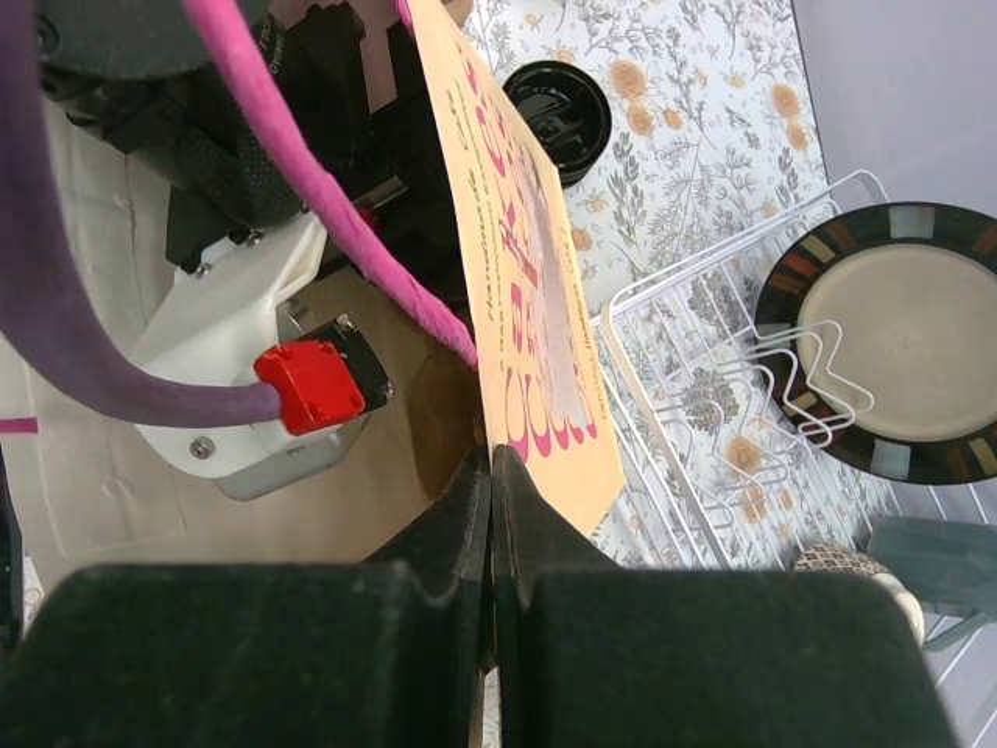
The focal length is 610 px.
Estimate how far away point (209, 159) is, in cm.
16.3
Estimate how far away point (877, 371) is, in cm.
48.5
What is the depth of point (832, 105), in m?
0.657
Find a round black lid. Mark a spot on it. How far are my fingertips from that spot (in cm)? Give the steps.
Where the fingertips would meet: at (493, 459), depth ≈ 14.9 cm
Round black lid: at (558, 100), depth ≈ 47.7 cm
Forward = object depth − fingertip depth = 47.7 − 14.9 = 32.8 cm
Right of the fingertips ≈ 4.8 cm
Down from the fingertips ≈ -23.9 cm
Total distance = √(forward² + right² + down²) = √(32.8² + 4.8² + (-23.9)²) = 40.9 cm
